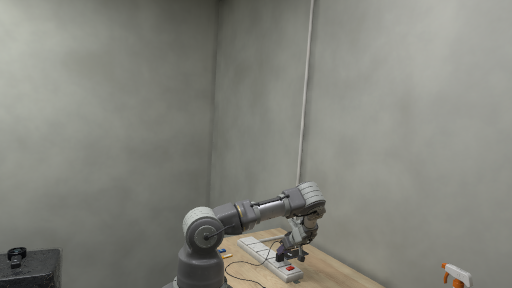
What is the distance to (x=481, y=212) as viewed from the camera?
116.1 centimetres

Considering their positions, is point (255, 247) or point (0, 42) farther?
point (0, 42)

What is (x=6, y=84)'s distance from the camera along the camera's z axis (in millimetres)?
2116

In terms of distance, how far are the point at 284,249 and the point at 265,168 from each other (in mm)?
855

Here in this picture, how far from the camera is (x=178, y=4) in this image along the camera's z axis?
2636mm

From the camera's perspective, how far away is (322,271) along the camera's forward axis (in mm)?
1590

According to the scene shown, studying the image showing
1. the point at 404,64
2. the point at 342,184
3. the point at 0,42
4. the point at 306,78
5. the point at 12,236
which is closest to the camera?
the point at 404,64

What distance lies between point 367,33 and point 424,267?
1.048 m

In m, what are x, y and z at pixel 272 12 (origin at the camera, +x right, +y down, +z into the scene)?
(0.108, -0.864, 2.184)

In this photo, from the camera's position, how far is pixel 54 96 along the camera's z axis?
89.17 inches

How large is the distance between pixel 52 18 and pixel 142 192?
1381mm

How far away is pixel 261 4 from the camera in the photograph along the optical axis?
2.290 metres

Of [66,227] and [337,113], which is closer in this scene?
[337,113]

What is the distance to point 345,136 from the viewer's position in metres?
1.673

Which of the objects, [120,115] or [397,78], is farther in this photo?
[120,115]

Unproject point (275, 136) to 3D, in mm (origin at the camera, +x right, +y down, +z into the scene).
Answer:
(127, -49, 2169)

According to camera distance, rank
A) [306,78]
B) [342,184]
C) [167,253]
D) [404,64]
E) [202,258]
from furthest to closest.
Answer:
[167,253] > [306,78] > [342,184] > [404,64] > [202,258]

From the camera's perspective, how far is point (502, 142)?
3.629 ft

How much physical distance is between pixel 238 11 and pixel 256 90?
684mm

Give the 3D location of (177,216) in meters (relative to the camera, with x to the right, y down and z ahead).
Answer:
(-0.678, 0.626, 2.870)

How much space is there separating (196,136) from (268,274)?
1.600m

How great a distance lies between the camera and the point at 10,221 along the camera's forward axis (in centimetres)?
222.3

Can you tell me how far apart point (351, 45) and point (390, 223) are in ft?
2.824
